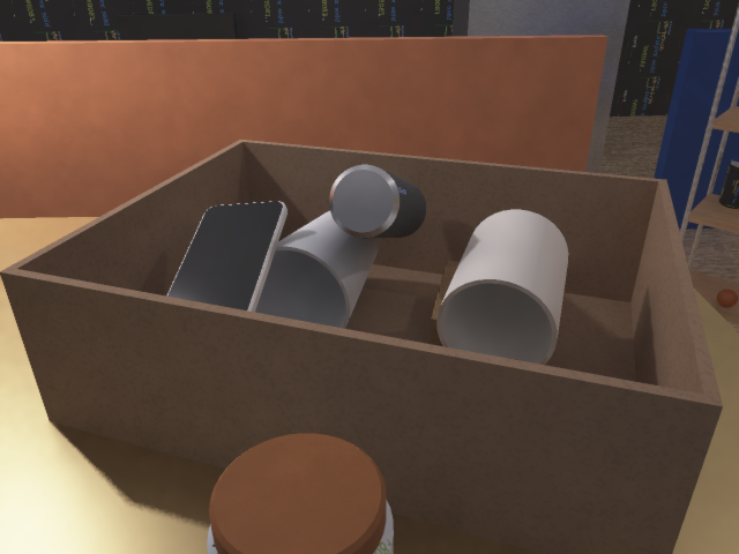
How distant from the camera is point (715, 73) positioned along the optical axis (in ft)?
7.061

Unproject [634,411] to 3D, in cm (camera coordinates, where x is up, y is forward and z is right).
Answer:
(-6.1, 28.1, 12.0)

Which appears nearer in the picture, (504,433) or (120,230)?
(504,433)

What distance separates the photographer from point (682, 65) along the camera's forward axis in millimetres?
2166

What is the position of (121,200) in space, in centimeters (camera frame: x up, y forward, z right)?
(11.2, 90.1, -36.1)

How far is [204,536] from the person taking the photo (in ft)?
1.153

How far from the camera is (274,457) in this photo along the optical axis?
0.850 feet

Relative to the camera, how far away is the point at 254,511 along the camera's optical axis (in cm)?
23.5

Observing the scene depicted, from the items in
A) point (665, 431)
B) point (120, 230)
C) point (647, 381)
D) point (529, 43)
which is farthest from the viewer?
point (529, 43)

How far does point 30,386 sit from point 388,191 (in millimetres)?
310

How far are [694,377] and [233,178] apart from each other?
0.456m

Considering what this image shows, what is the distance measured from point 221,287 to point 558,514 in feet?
0.870

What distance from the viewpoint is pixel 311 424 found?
352 mm

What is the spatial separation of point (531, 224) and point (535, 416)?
19.2 centimetres

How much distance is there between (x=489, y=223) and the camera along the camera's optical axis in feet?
1.545

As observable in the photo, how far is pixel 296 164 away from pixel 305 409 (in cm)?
32.6

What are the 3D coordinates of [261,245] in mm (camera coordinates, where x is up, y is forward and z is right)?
(24, 465, -81)

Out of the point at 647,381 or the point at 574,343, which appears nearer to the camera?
the point at 647,381

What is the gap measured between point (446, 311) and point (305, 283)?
176mm

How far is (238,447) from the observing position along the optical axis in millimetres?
382

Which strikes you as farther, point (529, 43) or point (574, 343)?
point (529, 43)

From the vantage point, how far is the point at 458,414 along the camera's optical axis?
31.4 centimetres

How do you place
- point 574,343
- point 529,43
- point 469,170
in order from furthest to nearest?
point 529,43 → point 469,170 → point 574,343
